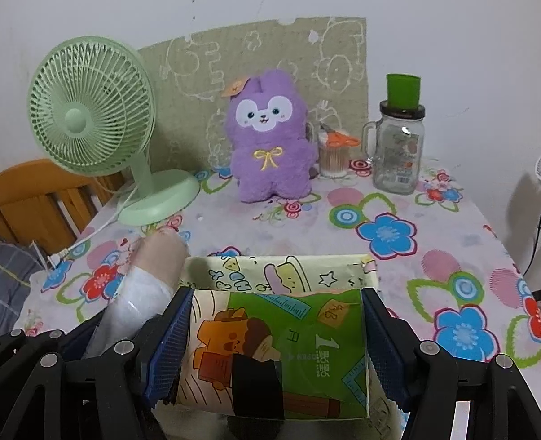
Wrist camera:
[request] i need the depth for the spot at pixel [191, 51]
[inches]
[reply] About 17.0 inches.
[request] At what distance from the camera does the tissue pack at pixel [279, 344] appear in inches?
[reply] About 3.7 inches.
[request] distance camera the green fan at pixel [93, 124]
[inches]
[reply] About 11.7 inches.
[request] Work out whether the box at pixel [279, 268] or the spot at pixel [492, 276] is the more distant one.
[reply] The spot at pixel [492, 276].
